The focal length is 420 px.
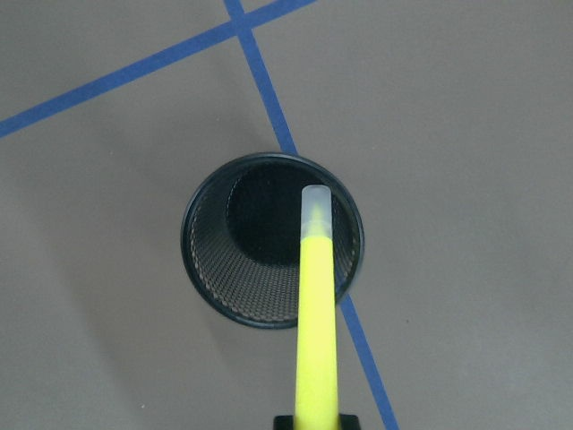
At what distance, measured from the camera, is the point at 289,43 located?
0.32 metres

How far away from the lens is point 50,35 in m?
0.32

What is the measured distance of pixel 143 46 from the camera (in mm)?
317

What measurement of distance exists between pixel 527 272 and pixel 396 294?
10.9 centimetres

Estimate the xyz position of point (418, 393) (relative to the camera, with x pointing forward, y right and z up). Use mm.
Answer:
(359, 114, -153)

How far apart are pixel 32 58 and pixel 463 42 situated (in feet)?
1.08

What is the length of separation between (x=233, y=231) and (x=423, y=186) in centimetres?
15.5

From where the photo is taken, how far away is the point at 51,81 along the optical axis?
0.32 metres

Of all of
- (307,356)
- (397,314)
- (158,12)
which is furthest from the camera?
(397,314)

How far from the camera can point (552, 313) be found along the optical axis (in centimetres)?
34.5

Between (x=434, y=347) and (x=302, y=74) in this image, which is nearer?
(x=302, y=74)

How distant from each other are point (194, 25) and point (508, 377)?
38.6 cm

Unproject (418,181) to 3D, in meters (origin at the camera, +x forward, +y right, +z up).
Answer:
(0.331, 0.105, 0.028)

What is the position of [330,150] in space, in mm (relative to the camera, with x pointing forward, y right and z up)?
(328, 35, 52)

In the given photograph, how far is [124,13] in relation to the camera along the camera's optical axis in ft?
1.03

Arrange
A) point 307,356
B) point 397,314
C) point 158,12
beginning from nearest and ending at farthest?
point 307,356 → point 158,12 → point 397,314

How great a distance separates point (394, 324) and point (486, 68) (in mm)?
216

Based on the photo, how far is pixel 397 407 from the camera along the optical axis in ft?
1.19

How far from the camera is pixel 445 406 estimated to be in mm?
361

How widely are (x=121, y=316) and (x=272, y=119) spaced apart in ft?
0.68

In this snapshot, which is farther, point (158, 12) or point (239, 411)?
point (239, 411)

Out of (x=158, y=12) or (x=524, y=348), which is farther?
(x=524, y=348)

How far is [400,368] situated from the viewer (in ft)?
1.17
